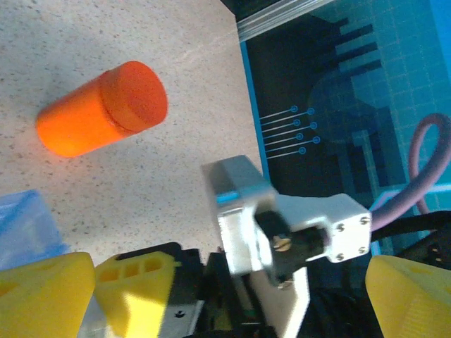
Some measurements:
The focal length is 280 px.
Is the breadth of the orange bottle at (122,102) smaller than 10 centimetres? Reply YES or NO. YES
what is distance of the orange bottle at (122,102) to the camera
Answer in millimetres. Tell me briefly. From where the picture was taken, the orange bottle at (122,102) is about 190 millimetres away.
